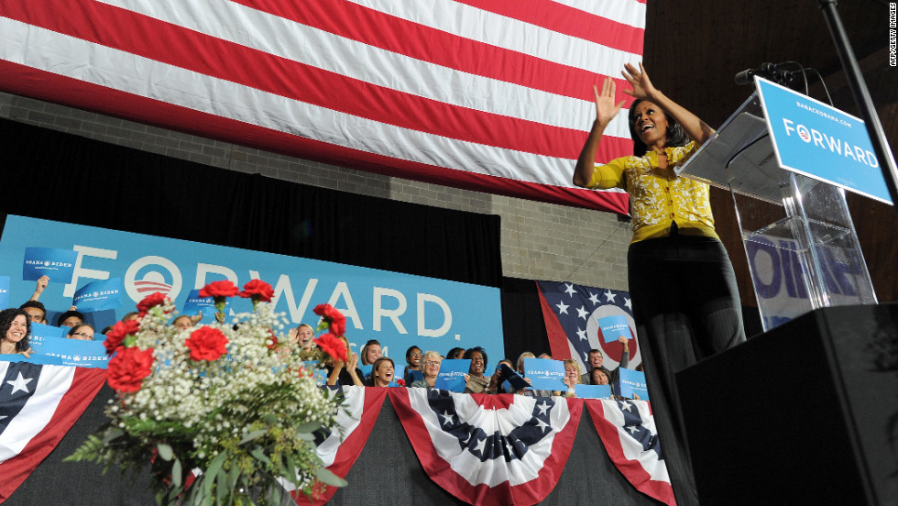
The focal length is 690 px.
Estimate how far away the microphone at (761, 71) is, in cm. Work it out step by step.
Opposite edges: (734, 76), (792, 75)
True size across the view ~ 15.0 cm
Size in the image = sqrt((792 - 734)**2 + (76 - 75)**2) = 58 px
Depth = focal length * true size / size in the image = 690 * 15.0 / 58 = 178.4 cm
